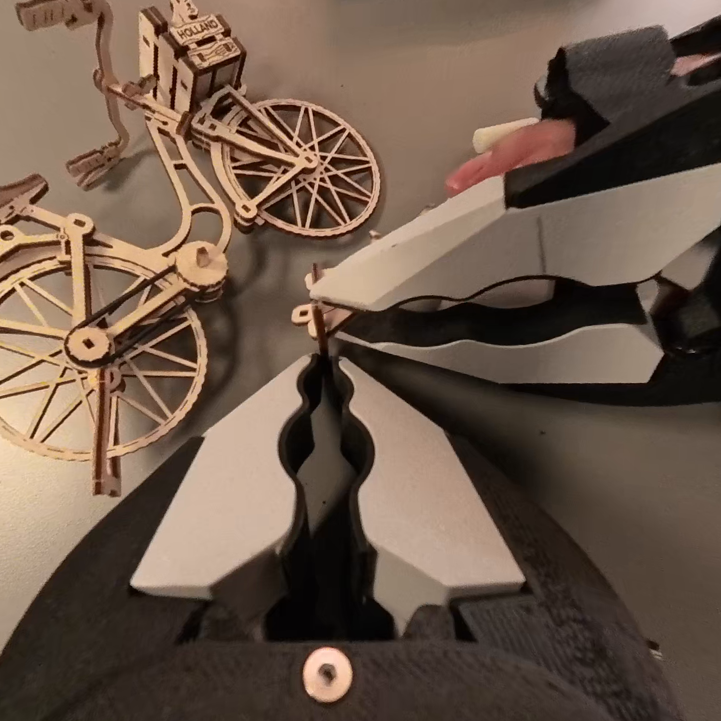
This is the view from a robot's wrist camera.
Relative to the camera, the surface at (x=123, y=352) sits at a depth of 12.0 centimetres.
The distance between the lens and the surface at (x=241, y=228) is 15.6 centimetres.
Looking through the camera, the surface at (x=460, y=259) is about 10.7 centimetres away.
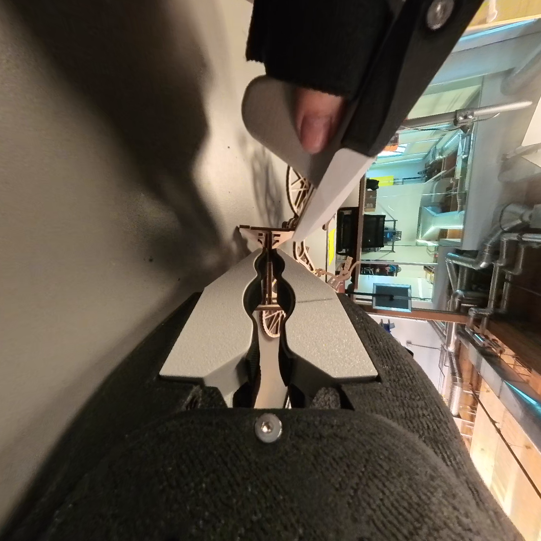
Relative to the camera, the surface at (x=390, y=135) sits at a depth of 7.9 centimetres.
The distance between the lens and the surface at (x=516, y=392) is 289.8 centimetres.
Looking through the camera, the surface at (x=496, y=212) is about 391.5 centimetres away.
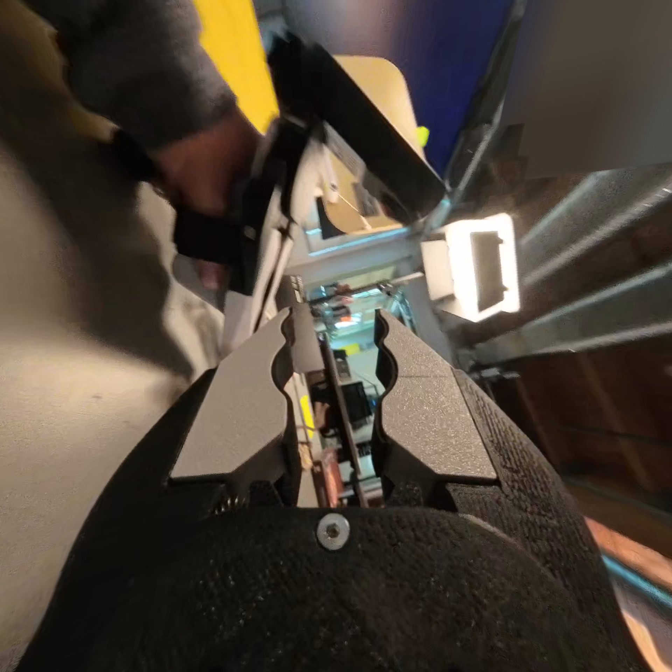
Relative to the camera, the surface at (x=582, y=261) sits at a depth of 274.2 centimetres.
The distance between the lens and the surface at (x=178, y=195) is 15.3 centimetres.
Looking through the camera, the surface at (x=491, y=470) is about 6.4 centimetres away.
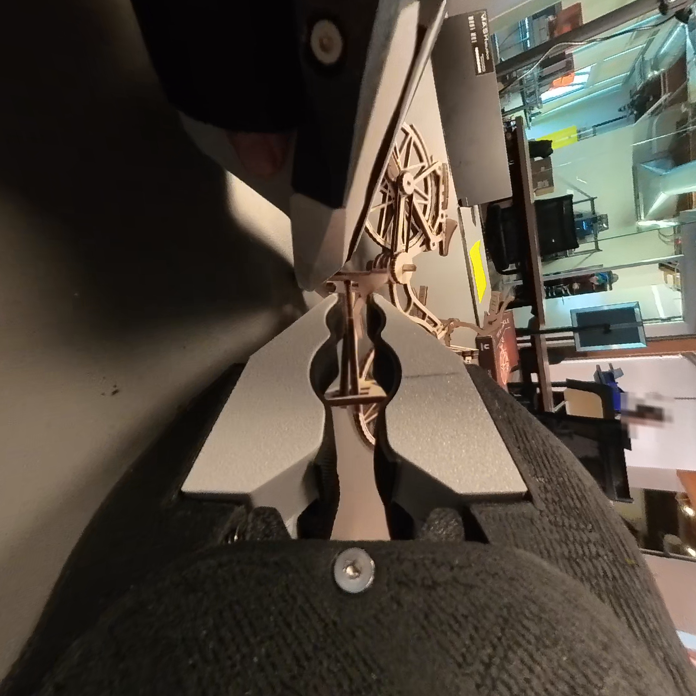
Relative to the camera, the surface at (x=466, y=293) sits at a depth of 42.9 centimetres.
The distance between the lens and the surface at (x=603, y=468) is 180.5 centimetres.
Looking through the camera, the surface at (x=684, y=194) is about 442.4 centimetres away.
